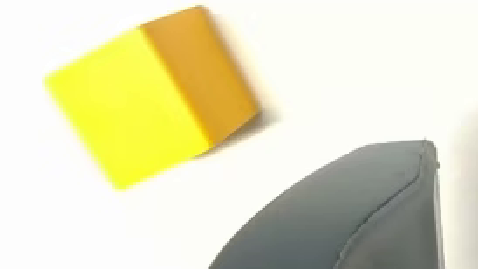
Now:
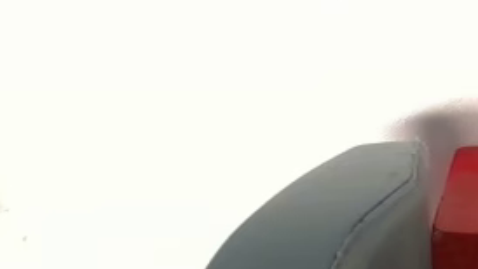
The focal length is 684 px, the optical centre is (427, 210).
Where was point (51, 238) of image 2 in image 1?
[325, 143]
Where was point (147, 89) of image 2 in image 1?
[440, 20]
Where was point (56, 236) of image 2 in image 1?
[330, 141]
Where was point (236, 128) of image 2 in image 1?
out of view
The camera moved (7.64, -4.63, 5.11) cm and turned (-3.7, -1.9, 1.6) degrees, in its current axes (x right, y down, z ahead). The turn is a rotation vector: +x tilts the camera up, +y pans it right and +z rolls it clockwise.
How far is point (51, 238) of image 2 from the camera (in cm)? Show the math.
In image 1: (325, 143)
Lens distortion: small
With the camera's turn undone = (325, 143) rotated by (3.7, 1.9, -1.6) degrees = (345, 101)
Disparity in x = 345 - 51 = 294 px
Pixels from centre = 345 - 427 = -82 px
Depth = (focal length * move right - pixels from centre * move ahead) / disparity = (684 * 7.64 - (-82) * 5.11) / 294 = (5225.76 - (-419.02)) / 294 = 5644.78 / 294 = 19.2 cm
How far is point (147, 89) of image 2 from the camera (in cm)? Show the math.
In image 1: (440, 20)
Lens distortion: small
With the camera's turn undone = (440, 20) rotated by (3.7, 1.9, -1.6) degrees = (457, -29)
Disparity in x = 457 - 147 = 310 px
Pixels from centre = 457 - 427 = 30 px
Depth = (focal length * move right - pixels from centre * move ahead) / disparity = (684 * 7.64 - 30 * 5.11) / 310 = (5225.76 - 153.3) / 310 = 5072.46 / 310 = 16.4 cm
